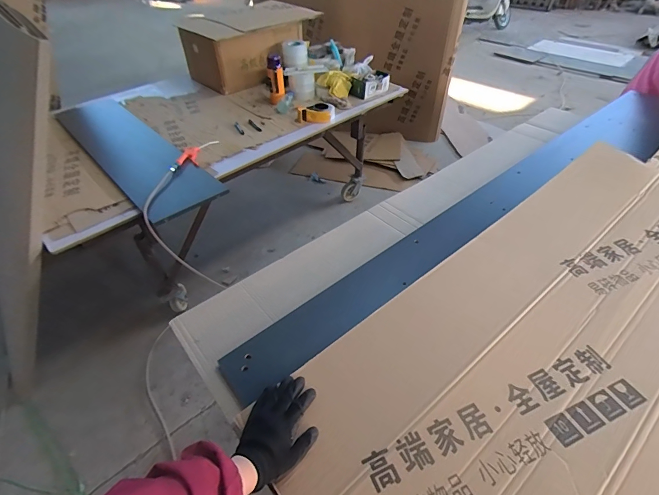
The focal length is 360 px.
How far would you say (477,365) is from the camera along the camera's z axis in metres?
0.653

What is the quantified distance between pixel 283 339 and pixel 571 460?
50.3 cm

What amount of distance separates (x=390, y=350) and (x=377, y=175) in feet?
5.865

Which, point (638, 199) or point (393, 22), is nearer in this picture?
point (638, 199)

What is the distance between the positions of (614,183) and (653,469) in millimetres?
758

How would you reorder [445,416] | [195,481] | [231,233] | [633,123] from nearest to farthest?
[195,481], [445,416], [633,123], [231,233]

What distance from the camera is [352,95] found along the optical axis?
1.813 metres

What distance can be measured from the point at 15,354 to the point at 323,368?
1.377m

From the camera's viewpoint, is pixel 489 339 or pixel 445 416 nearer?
pixel 445 416

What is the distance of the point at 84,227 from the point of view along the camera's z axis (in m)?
1.301

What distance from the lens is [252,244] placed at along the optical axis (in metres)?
1.978

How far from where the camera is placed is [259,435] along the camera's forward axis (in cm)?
56.0

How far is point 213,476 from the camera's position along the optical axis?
0.442 m

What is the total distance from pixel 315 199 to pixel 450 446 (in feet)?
5.777

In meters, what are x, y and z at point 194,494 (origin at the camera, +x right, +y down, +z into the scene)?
(-0.161, 0.294, 0.430)

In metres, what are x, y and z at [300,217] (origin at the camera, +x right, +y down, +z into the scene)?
(-0.164, -0.175, 2.070)

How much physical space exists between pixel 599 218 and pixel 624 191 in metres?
0.148

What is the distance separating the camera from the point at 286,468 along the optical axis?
1.756ft

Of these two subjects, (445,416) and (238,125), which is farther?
(238,125)

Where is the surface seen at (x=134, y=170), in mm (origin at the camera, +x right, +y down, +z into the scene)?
(-697, -277, 1289)

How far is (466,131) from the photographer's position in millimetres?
2682

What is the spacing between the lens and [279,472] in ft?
1.726

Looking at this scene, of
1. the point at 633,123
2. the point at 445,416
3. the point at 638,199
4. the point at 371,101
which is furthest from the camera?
the point at 371,101
